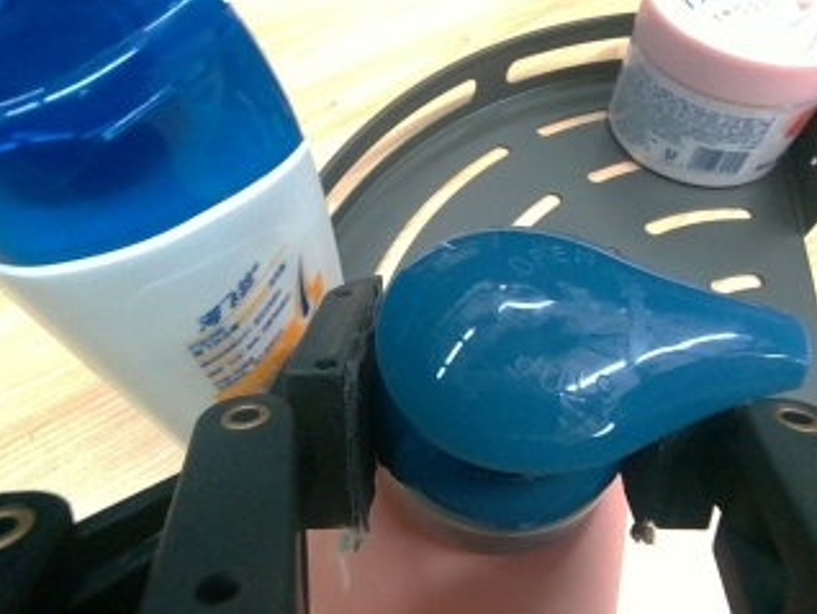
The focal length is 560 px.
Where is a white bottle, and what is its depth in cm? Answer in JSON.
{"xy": [106, 170], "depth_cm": 6.7}
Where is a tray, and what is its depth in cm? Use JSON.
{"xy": [486, 152], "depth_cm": 28.8}
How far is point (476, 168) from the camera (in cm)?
28.3
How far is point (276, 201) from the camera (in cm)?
9.5
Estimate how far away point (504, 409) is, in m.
0.071
